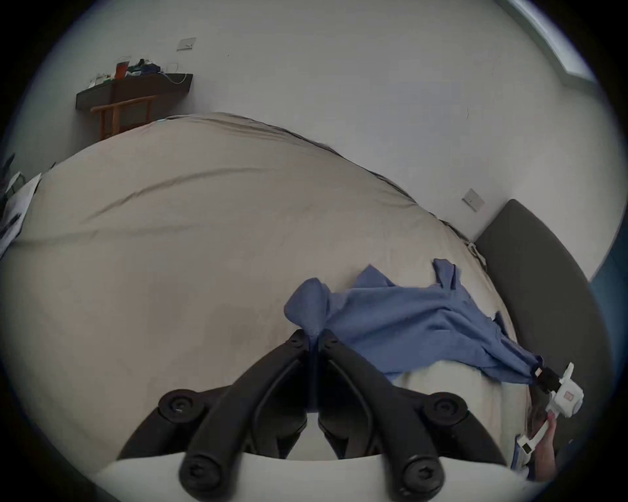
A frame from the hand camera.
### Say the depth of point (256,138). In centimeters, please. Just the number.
63.1

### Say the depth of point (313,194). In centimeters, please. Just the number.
46.4

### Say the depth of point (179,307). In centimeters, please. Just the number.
16.2

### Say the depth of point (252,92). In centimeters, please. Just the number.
76.5

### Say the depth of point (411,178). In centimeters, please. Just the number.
95.9

